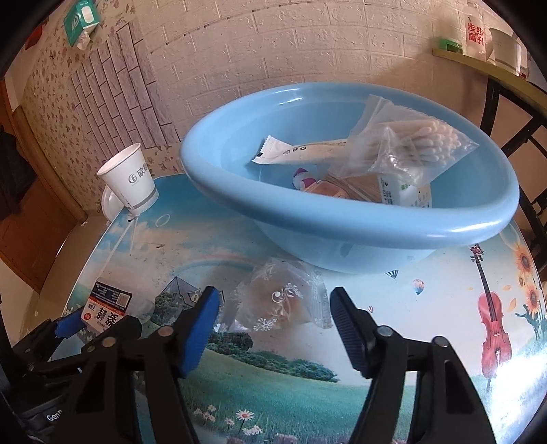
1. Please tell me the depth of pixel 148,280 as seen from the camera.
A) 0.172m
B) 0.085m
A)
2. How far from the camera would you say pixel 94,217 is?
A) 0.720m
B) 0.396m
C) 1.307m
C)
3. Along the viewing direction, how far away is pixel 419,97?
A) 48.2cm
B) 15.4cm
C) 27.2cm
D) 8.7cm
B)
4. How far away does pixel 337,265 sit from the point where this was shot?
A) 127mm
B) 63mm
A)
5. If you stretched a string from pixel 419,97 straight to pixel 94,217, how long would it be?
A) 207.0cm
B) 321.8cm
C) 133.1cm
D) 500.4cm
A)
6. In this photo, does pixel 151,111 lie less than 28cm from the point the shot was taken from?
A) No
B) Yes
A)
